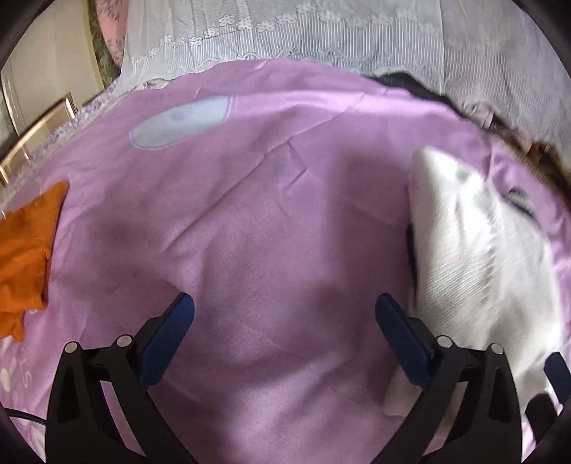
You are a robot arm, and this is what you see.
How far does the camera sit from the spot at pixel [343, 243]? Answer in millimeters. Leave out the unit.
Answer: 150
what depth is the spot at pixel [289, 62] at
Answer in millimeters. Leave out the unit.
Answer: 355
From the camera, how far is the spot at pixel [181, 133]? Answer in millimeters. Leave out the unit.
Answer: 232
